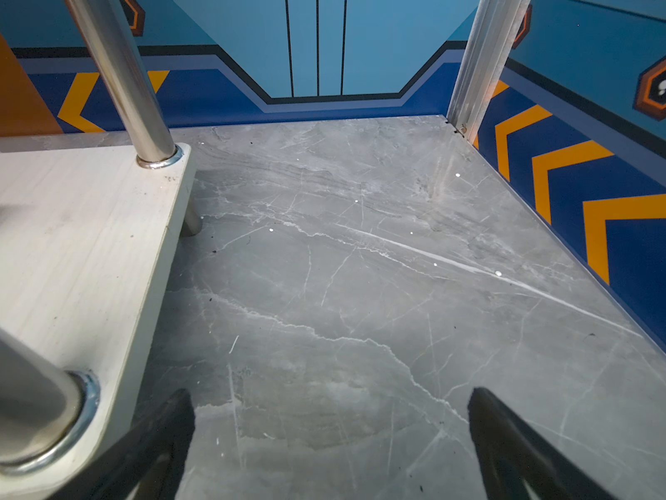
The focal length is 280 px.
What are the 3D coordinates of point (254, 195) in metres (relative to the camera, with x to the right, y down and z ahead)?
(-0.080, -0.052, 0.281)

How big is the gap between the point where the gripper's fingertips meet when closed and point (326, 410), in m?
0.076

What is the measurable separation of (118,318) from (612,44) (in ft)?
1.403

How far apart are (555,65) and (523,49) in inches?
2.20

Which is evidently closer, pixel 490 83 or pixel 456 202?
pixel 456 202

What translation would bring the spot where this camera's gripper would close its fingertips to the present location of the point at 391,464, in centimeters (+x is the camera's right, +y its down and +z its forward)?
(3.2, 5.5, 5.2)

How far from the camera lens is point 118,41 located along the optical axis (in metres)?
0.148

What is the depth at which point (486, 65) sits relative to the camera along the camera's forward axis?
38.0cm

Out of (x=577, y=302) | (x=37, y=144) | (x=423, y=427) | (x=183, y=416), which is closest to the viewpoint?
(x=183, y=416)

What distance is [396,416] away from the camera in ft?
0.529

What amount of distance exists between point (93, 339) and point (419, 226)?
23.7cm

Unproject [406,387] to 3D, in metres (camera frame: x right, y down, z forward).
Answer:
(0.044, 0.077, 0.171)

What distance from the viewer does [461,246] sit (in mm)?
247

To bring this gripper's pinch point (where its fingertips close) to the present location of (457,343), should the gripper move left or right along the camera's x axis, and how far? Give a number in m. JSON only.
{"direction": "right", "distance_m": 0.085}

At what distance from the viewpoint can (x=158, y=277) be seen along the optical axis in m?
0.141

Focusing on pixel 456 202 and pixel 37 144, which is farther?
pixel 37 144

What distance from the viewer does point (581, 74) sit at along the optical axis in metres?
0.284

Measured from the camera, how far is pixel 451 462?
149mm

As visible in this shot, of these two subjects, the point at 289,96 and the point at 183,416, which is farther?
the point at 289,96

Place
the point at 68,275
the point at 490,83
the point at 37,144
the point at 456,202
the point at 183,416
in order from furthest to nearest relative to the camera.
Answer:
the point at 490,83 > the point at 37,144 > the point at 456,202 > the point at 68,275 > the point at 183,416

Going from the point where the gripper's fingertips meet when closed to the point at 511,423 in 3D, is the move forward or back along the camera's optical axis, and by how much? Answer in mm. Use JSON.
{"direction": "back", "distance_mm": 20}

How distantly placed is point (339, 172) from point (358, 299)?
0.510ft

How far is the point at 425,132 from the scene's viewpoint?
0.379 metres

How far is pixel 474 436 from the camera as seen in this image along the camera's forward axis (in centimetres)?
9.4

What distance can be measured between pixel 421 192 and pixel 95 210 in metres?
0.269

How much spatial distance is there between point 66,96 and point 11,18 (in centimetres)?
7.9

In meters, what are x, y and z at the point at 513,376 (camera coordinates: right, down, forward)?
(0.113, 0.073, 0.178)
